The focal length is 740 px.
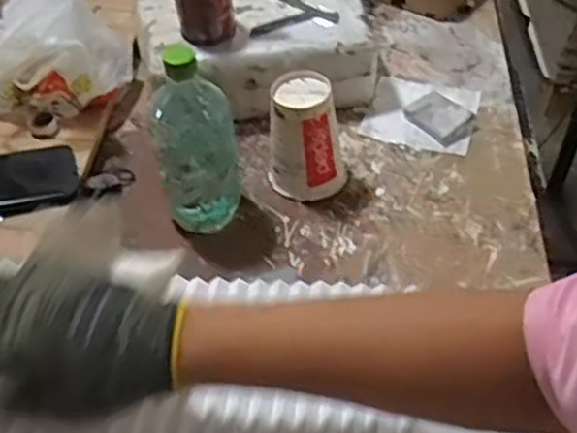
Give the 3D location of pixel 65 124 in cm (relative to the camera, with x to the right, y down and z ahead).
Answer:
(-25.5, -10.6, 85.1)

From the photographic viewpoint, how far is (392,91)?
91.8cm

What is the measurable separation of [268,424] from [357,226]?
0.294 meters

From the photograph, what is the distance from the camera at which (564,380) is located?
0.388m

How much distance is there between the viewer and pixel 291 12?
889 mm

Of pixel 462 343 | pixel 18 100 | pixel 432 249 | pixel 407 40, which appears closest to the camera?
pixel 462 343

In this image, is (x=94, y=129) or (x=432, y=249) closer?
(x=432, y=249)

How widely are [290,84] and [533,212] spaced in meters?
0.285

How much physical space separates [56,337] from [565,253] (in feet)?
4.626

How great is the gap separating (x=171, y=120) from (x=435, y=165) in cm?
31.4

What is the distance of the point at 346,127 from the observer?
888mm

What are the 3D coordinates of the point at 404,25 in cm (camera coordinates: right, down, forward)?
(16.3, -26.7, 101.5)

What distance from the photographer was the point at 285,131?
0.749 metres

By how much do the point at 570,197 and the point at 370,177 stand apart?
112.3cm

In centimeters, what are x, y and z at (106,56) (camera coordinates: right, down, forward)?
(-22.4, -19.7, 90.2)

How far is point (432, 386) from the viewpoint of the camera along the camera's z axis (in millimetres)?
440

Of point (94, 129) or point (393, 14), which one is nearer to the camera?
point (94, 129)

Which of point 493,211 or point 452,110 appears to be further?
point 452,110

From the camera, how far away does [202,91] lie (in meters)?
0.685

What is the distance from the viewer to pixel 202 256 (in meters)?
0.774

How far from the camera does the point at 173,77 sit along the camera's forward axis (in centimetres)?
66.9

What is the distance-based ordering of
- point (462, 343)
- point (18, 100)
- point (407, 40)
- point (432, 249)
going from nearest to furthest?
point (462, 343) < point (432, 249) < point (18, 100) < point (407, 40)

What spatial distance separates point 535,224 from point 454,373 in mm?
368
